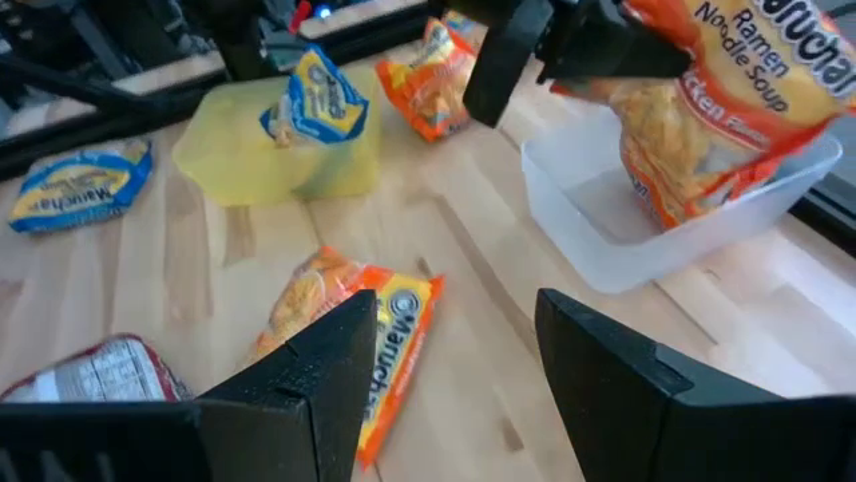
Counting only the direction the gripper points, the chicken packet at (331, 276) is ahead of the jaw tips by 190 millimeters.
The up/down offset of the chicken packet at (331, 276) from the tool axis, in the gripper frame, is 79 millimeters down.
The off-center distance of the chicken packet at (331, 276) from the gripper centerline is 80 millimeters to the left.
